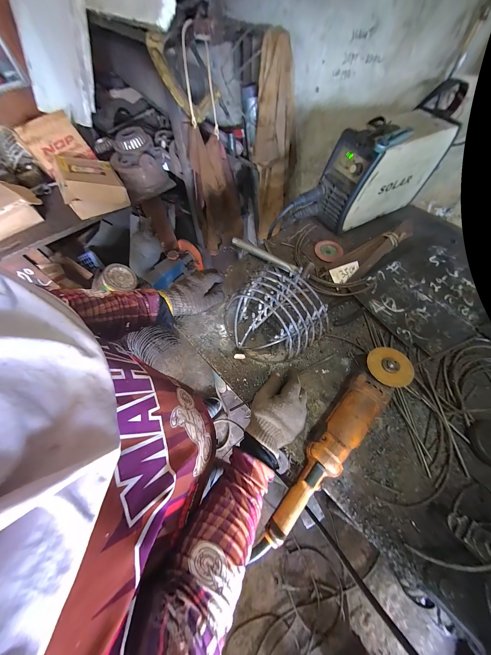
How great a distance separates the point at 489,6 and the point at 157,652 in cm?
120.6

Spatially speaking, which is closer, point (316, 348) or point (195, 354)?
point (316, 348)

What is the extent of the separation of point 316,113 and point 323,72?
10.9cm

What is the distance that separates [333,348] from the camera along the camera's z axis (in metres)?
0.51

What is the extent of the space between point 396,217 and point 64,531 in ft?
3.22

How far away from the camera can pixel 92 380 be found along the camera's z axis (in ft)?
0.64

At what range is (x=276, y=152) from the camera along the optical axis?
0.85 metres

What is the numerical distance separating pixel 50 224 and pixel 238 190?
0.95 m

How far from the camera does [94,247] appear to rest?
1.57 m

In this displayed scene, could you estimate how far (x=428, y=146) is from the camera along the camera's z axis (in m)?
0.54

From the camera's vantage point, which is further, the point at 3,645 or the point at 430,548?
the point at 430,548

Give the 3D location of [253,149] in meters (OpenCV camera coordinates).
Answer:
(0.035, -0.755, 0.896)

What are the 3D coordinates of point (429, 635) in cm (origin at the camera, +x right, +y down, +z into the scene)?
(71.9, 120.3, 82.5)

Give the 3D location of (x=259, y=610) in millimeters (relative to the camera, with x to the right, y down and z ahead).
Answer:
(59, 1170, 872)

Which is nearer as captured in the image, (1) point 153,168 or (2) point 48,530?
(2) point 48,530

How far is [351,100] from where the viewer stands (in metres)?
0.74

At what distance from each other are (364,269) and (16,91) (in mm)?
2116

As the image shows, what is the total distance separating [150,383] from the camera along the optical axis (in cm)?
28.8

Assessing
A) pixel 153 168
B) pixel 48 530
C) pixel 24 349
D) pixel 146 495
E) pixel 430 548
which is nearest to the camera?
pixel 48 530

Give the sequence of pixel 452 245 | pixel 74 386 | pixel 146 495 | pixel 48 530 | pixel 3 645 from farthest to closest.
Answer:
pixel 452 245
pixel 146 495
pixel 74 386
pixel 48 530
pixel 3 645

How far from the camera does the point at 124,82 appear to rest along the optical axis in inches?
48.19

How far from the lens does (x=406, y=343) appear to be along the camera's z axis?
0.50 metres

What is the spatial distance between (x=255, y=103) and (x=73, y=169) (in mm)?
758
